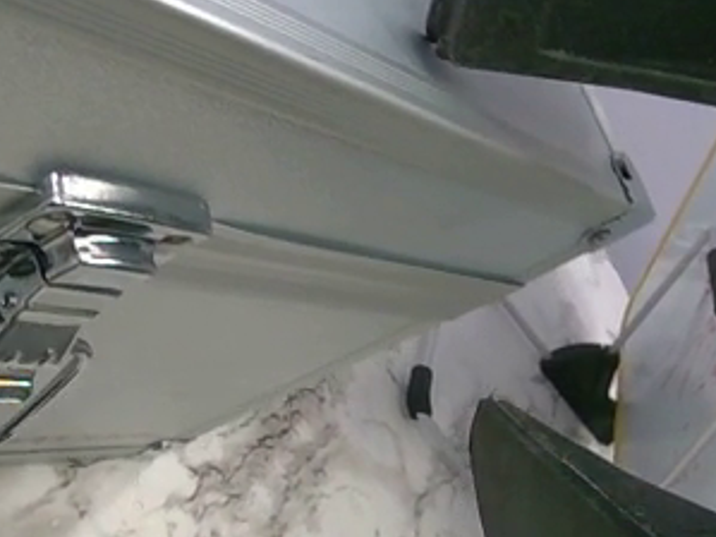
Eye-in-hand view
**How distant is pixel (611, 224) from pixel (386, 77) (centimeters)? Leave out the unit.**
8.5

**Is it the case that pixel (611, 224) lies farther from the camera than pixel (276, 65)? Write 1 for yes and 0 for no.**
1

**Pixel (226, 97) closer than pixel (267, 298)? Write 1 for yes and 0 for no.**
1

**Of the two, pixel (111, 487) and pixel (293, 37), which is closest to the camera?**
pixel (293, 37)

